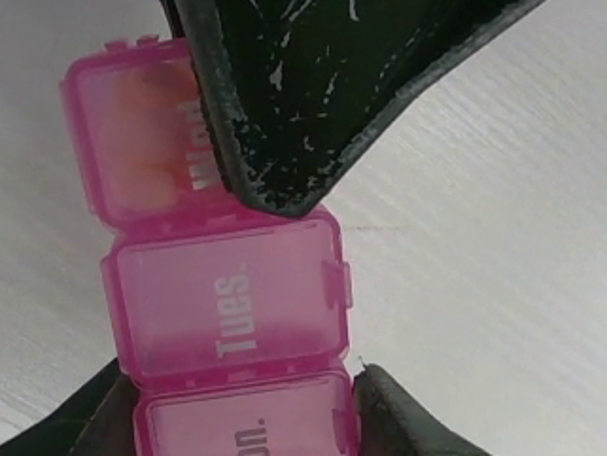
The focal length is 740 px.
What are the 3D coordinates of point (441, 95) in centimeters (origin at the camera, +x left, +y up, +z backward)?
(-3.3, 3.2, -18.8)

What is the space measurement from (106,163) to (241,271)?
2.7 cm

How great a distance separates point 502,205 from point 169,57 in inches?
4.46

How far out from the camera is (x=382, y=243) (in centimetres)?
19.1

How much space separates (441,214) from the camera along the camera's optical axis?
0.193m

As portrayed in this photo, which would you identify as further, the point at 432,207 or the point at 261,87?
the point at 432,207

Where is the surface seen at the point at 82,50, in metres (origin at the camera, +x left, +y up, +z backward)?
(0.050, 0.040, -0.165)

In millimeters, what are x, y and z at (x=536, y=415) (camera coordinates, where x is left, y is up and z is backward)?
(-66, -53, -212)

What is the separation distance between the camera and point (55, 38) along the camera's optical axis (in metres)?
0.163

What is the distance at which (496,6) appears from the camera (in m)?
0.090

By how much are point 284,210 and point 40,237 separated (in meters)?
0.084

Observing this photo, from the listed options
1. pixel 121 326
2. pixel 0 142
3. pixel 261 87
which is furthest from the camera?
pixel 0 142

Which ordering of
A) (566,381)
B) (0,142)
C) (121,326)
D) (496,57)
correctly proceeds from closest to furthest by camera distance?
(121,326) < (0,142) < (496,57) < (566,381)

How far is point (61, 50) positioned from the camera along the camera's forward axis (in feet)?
0.538

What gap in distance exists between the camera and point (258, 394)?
0.125 m

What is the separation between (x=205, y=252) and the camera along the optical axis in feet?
0.387

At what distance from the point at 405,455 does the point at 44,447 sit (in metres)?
0.048

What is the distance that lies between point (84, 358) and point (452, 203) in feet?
0.331

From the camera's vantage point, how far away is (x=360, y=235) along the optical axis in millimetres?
189

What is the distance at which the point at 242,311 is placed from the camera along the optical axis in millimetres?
121

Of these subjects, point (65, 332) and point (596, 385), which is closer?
point (65, 332)

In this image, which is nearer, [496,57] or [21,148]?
[21,148]
